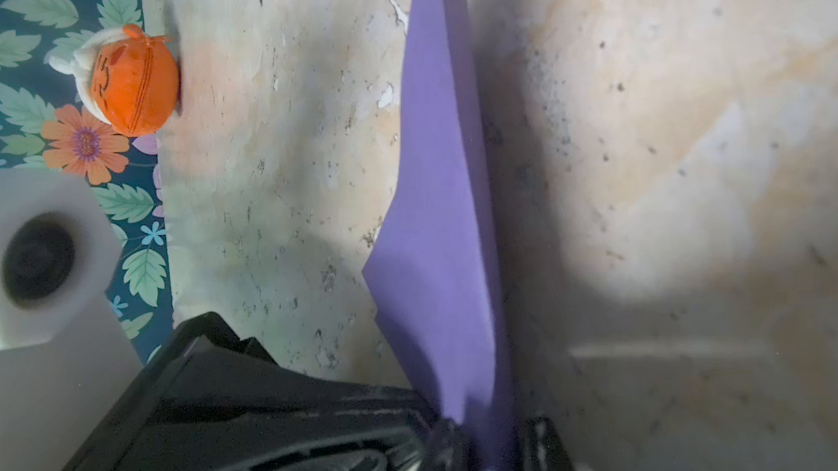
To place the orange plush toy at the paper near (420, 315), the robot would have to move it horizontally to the right in the image.
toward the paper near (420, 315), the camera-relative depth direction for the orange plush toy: closer
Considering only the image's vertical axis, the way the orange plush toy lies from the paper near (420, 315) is up.
